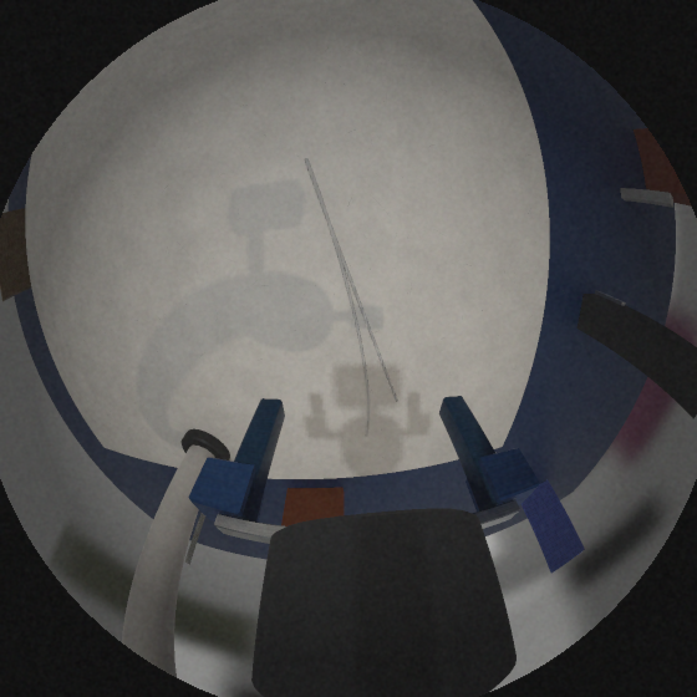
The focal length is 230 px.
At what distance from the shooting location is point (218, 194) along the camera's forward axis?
16.8 centimetres

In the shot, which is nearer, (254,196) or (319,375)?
(254,196)

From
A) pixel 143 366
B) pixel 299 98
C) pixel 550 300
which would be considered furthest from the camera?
pixel 550 300

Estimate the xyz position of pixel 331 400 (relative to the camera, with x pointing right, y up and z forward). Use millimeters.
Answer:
(-20, -63, 276)

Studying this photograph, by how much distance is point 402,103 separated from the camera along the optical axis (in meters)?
0.130

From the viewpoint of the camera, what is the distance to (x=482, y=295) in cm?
22.1

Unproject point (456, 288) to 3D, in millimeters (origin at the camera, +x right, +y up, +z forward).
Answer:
(112, 63, 218)

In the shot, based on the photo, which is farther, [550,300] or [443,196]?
[550,300]

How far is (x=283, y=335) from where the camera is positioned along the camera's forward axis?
0.779 feet

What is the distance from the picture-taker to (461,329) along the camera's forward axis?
238 mm

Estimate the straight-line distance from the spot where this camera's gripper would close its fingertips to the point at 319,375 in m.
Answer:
0.137

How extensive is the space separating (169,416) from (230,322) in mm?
229

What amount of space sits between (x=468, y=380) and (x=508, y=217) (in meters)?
0.205

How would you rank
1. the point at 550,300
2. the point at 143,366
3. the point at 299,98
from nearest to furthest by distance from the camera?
1. the point at 299,98
2. the point at 143,366
3. the point at 550,300

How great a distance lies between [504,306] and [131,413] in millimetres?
638

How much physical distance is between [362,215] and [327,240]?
0.040 m

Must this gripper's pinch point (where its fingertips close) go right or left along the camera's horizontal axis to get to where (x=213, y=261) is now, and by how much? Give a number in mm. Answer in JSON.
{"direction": "left", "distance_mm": 148}

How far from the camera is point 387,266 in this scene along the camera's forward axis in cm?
20.9

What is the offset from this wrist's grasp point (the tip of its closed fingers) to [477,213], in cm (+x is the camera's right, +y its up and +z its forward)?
(12.2, 17.2, 5.2)

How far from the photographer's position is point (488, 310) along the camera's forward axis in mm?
228

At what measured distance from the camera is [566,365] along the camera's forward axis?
1.056 m

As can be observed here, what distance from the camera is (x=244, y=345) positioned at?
0.241 metres

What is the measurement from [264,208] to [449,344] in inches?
9.49

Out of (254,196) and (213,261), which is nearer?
(254,196)

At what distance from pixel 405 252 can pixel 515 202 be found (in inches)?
5.97

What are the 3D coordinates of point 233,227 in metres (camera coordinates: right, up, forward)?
(-0.113, 0.119, 0.185)
